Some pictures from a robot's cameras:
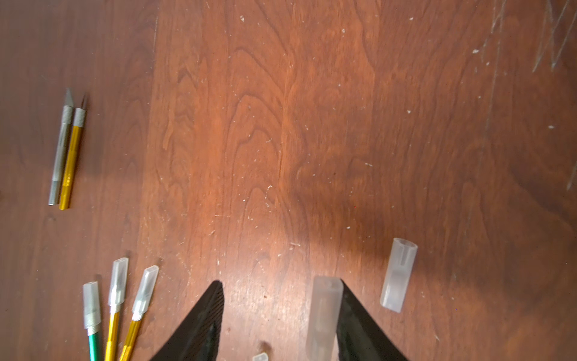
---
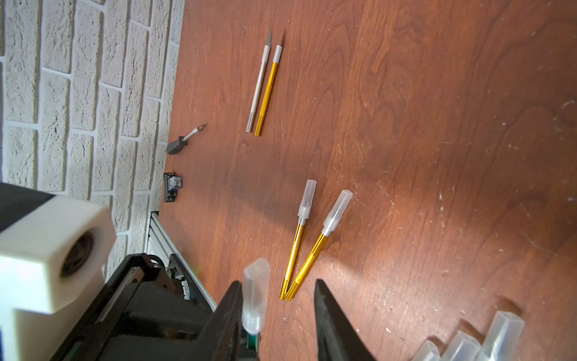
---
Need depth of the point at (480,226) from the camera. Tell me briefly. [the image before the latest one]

Looks like 0.118 m.

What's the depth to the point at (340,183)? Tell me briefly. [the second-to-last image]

0.144 m, roughly.

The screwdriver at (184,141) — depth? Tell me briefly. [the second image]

0.466 m, roughly.

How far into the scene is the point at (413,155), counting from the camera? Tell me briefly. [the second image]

Estimated at 0.159 m.

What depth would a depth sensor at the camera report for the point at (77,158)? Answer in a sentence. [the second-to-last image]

That's 0.239 m.

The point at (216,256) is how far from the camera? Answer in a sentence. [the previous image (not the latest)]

I'd estimate 0.173 m.

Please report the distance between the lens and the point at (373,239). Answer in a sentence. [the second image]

The camera is 0.177 m from the point at (373,239).

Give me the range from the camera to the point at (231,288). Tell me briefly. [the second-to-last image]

Approximately 0.167 m.

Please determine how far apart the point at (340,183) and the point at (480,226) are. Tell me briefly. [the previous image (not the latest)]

0.082 m

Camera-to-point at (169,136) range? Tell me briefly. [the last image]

Close to 0.560 m.

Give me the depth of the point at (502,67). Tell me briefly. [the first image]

Approximately 0.119 m.

